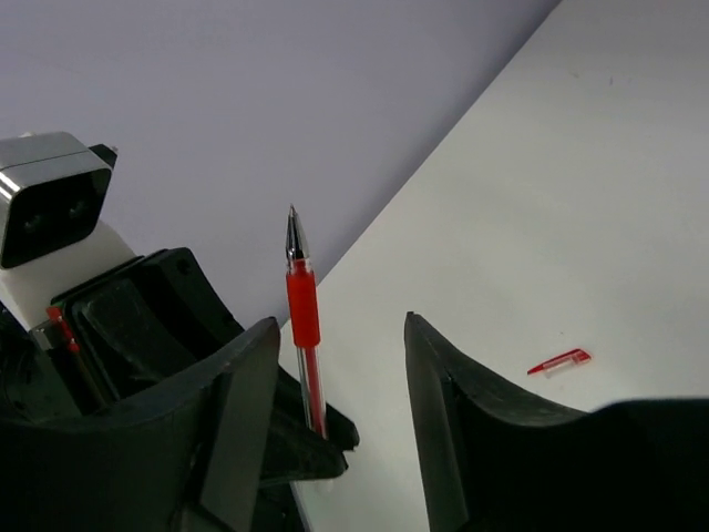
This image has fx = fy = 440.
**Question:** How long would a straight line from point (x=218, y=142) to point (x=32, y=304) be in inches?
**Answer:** 16.2

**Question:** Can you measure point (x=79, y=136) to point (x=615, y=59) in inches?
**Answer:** 23.9

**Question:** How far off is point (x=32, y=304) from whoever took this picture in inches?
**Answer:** 6.6

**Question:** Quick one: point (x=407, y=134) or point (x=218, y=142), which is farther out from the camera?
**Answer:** point (x=407, y=134)

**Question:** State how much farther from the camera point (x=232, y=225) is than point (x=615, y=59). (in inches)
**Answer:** 4.1

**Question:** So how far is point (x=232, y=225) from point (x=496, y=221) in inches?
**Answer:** 13.4

